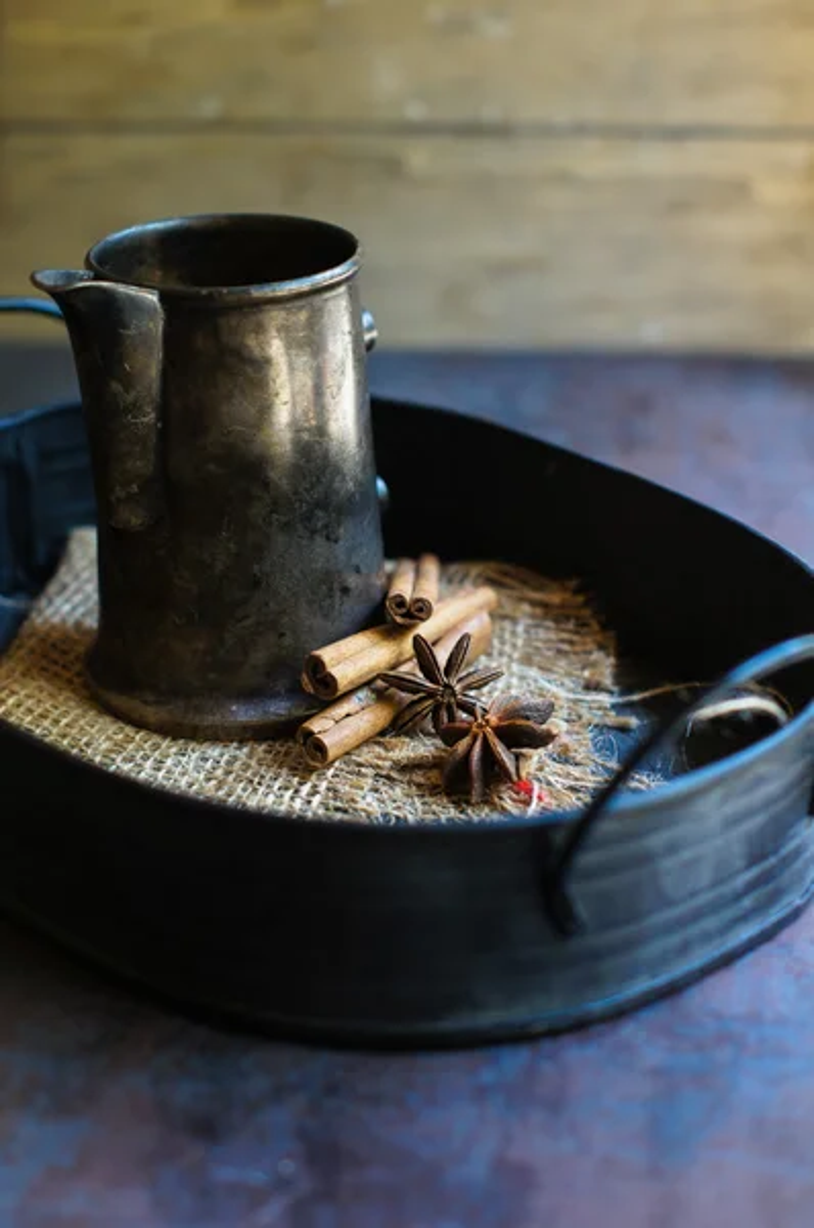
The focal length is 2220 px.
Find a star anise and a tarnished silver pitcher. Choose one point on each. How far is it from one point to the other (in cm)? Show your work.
Star anise: at (438, 686), depth ≈ 59.9 cm
Tarnished silver pitcher: at (225, 465), depth ≈ 57.0 cm
Difference in the image plane ≈ 8.0 cm
Depth difference = 59.9 − 57.0 = 2.9 cm
Distance = √(difference in the image plane² + depth difference²) = √(8.0² + 2.9²) = 8.5 cm
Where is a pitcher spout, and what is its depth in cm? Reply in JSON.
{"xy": [115, 387], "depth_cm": 56.2}
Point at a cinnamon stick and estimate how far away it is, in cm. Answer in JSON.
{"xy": [377, 703], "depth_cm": 59.8}
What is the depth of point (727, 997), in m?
0.531
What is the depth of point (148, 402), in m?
0.564
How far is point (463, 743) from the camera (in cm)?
57.3
